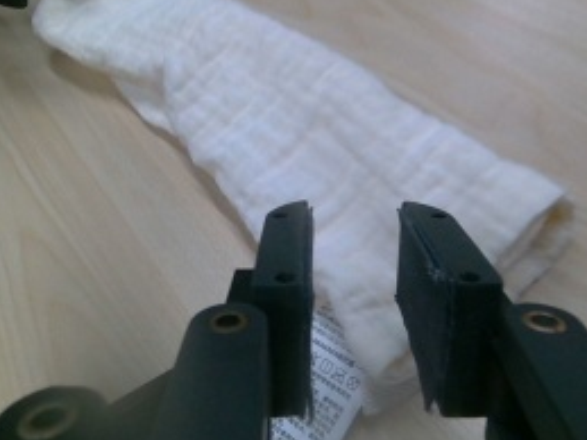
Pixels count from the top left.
**Question:** Estimate depth: point (186, 48). Answer in mm.
**Answer:** approx. 211 millimeters

**Question:** What's the depth of point (526, 341) in this frame? Answer in mm.
**Answer:** approx. 61 millimeters

**Question:** How much distance separates the camera from point (404, 1)? Answer in mm.
**Answer:** approx. 234 millimeters

**Question:** Could you tell me how far apart point (105, 264) and point (526, 341) really are? Answer in mm.
**Answer:** approx. 161 millimeters

